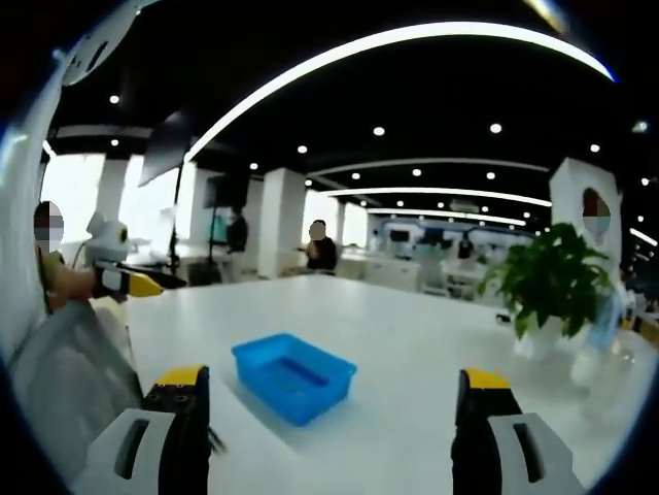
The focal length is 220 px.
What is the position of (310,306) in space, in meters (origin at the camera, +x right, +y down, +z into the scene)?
(-0.076, 0.152, 0.753)

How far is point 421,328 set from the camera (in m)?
0.606

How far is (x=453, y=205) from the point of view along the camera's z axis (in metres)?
4.480

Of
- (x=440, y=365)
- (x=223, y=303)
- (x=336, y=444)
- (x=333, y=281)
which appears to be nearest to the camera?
(x=336, y=444)

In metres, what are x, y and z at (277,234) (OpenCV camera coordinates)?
(-0.988, -0.520, 3.829)

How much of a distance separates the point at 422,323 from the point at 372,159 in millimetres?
3715

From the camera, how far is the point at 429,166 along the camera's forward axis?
363.4cm

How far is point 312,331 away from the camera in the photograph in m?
0.544

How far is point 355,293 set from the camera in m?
1.011

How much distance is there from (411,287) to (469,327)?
205.3cm

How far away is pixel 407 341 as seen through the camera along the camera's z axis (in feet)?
1.674

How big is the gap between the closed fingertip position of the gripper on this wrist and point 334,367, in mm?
220

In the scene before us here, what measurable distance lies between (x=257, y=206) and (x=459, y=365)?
475.8 cm

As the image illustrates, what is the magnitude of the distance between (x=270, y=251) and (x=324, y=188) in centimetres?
213.6

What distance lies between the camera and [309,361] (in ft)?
1.160

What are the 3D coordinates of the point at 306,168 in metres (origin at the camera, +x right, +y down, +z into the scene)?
(-0.532, -1.950, 4.164)

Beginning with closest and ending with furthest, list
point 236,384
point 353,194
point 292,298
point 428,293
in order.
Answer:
point 236,384
point 292,298
point 428,293
point 353,194

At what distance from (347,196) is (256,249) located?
2.427 meters

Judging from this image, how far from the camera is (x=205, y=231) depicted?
12.470ft

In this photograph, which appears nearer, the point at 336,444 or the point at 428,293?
the point at 336,444

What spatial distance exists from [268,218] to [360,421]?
4074mm

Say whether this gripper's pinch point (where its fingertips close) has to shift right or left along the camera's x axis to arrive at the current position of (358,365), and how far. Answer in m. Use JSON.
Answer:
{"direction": "right", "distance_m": 0.049}

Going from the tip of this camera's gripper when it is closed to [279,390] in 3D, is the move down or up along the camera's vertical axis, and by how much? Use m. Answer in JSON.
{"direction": "down", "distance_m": 0.097}

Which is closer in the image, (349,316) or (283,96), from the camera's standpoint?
(349,316)

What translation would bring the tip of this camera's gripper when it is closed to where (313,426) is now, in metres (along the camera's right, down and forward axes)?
(-0.028, 0.152, 0.102)

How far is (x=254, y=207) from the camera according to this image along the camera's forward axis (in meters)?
4.428

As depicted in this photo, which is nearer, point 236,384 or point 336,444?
point 336,444
